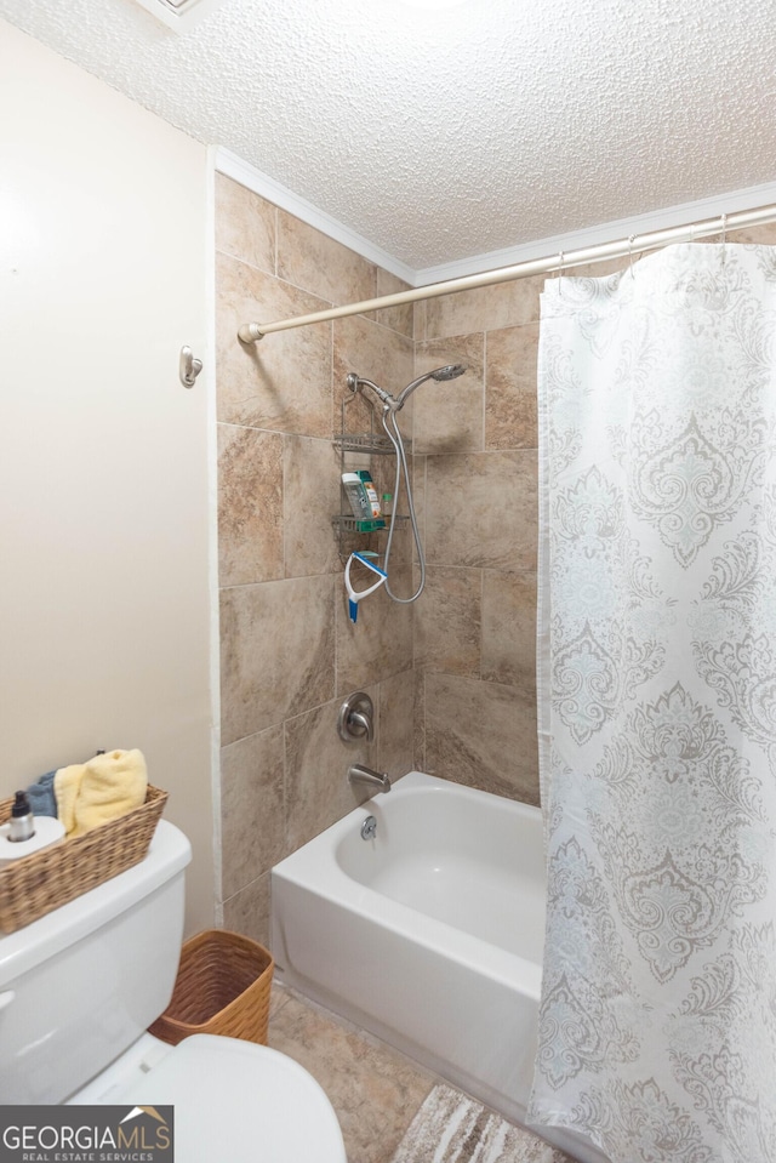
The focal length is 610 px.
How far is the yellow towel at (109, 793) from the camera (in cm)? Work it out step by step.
Opposite edges: (140, 751), (72, 835)
Real size ≈ 20.3 cm
Apparent size = sqrt((140 - 72)^2 + (835 - 751)^2) = 108 px
Distance = focal length * real size / apparent size = 610 * 20.3 / 108 = 114.7 cm
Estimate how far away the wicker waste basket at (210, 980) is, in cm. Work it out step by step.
Opposite edges: (149, 1029), (268, 1029)
Real size ≈ 30.5 cm
Apparent size = 268 - 149 = 119 px
Distance = focal length * real size / apparent size = 610 * 30.5 / 119 = 156.3 cm
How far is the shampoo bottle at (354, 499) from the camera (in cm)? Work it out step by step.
Opposite edges: (349, 472), (363, 520)
Real size ≈ 15.4 cm
Apparent size = sqrt((363 - 349)^2 + (520 - 472)^2) = 50 px
Distance = focal length * real size / apparent size = 610 * 15.4 / 50 = 187.9 cm
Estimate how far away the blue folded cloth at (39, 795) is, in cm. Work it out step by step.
Opposite edges: (51, 771), (53, 818)
Real size ≈ 8.6 cm
Apparent size = sqrt((53 - 51)^2 + (818 - 771)^2) = 47 px
Distance = focal length * real size / apparent size = 610 * 8.6 / 47 = 111.6 cm
